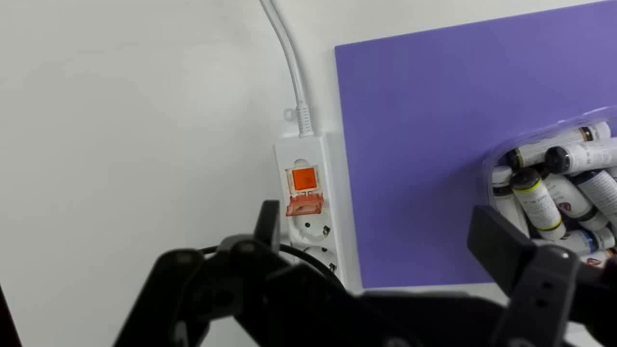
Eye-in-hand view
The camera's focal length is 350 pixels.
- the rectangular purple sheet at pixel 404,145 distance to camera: 13.8 inches
